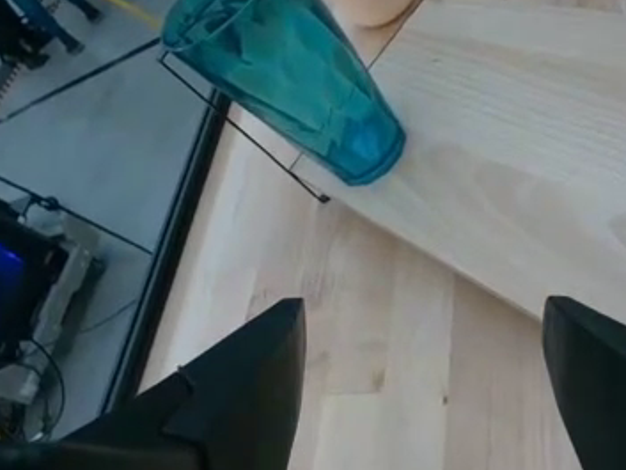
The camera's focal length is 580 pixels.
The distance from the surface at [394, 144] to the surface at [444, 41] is 0.3 ft.
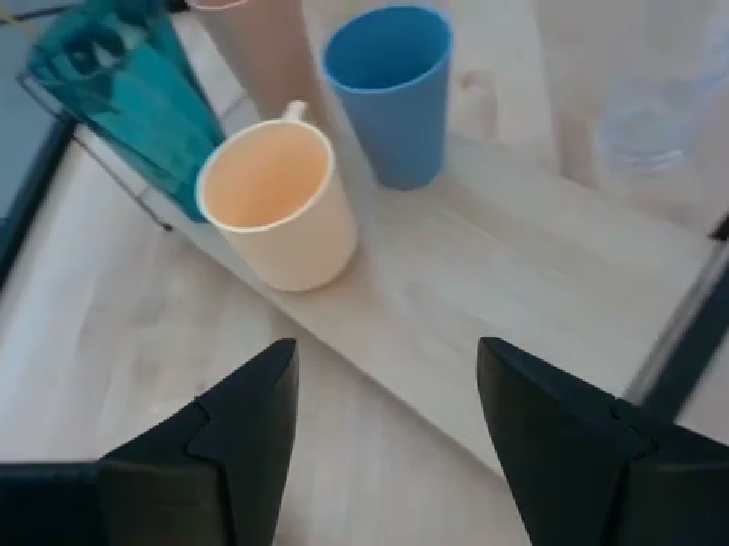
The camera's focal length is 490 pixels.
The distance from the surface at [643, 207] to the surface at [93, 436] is 1.5 ft.
